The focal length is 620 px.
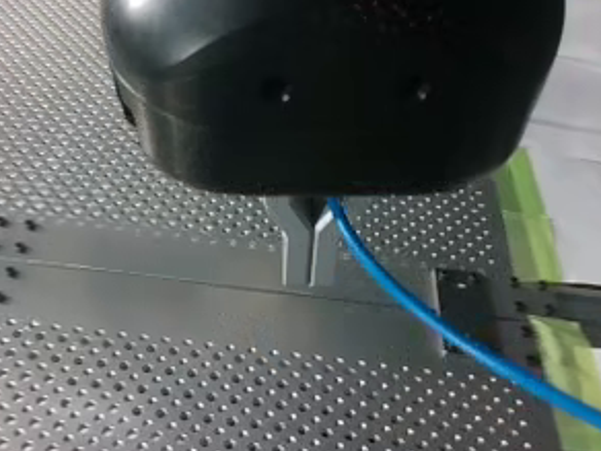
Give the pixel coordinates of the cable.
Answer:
(435, 326)

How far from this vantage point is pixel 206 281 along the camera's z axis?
60.9cm

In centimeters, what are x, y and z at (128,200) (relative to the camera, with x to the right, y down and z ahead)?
(-18.5, -2.7, 66.6)

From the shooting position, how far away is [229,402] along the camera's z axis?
1.733 ft

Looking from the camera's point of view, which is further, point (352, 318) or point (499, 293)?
point (499, 293)

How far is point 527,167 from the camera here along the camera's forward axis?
77.9cm

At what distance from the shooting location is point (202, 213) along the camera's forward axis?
2.190 feet

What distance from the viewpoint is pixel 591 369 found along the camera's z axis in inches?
23.32

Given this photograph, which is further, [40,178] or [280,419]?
[40,178]

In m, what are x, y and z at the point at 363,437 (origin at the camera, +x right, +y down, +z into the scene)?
(0.053, 0.178, 0.523)

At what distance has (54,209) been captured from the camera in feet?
2.11

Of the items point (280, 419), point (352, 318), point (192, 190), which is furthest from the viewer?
point (192, 190)

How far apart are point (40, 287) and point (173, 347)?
14.4 cm

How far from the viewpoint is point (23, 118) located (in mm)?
730

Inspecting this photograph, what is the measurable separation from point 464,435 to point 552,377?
0.362ft

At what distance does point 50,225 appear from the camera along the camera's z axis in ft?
2.06

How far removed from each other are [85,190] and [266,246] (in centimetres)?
20.7

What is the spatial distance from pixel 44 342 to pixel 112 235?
135mm
